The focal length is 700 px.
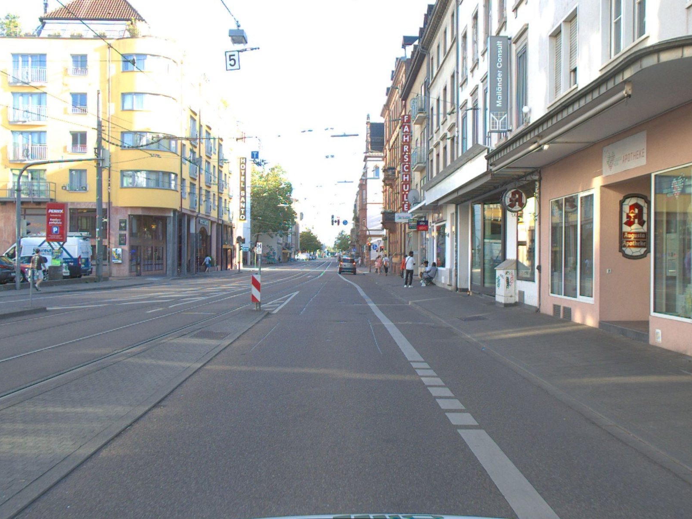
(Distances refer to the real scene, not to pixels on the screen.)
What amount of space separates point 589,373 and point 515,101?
1287 cm

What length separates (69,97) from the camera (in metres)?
52.0

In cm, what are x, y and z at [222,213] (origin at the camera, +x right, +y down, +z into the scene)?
(-1319, -469, 7487)

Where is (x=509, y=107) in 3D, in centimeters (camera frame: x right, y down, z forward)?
(501, -443, 2129)

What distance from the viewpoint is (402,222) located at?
5259 centimetres

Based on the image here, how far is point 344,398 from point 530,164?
11.7 metres

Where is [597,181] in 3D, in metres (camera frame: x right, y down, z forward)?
(5.03, -1.48, 13.94)

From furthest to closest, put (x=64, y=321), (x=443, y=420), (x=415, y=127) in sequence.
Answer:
1. (x=415, y=127)
2. (x=64, y=321)
3. (x=443, y=420)

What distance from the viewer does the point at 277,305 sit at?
2286 cm

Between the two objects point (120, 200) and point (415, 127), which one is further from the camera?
point (120, 200)

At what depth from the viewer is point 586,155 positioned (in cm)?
1461

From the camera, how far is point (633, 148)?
1220 cm

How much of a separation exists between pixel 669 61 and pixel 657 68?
13.6 inches

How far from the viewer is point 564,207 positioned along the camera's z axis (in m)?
16.1

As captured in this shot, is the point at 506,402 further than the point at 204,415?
Yes

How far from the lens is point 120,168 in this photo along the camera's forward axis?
2050 inches

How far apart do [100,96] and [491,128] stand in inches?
1189

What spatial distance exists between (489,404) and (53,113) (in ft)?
169

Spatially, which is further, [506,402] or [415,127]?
[415,127]

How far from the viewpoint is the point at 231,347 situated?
11733mm

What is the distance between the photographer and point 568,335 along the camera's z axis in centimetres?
1290

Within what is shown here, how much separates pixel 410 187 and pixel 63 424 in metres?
43.4

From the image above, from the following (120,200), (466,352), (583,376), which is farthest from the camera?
(120,200)
